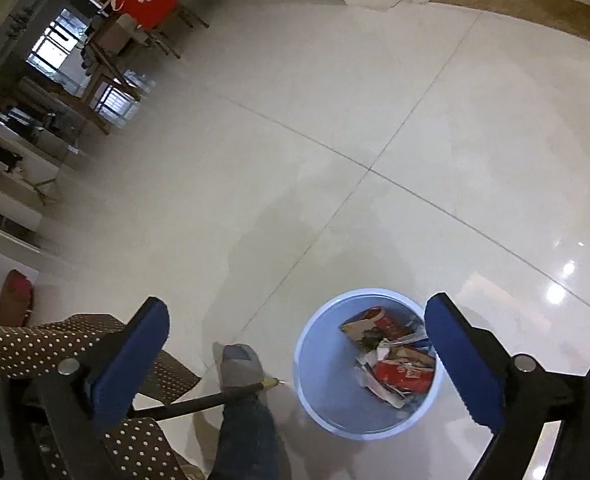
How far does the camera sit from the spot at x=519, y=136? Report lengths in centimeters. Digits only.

65.3

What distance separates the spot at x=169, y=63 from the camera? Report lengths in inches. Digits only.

90.1

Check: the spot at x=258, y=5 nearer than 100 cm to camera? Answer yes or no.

no

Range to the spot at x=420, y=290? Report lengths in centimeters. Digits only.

69.4

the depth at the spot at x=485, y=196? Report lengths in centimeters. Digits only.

67.0

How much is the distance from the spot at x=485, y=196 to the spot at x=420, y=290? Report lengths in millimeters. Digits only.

276

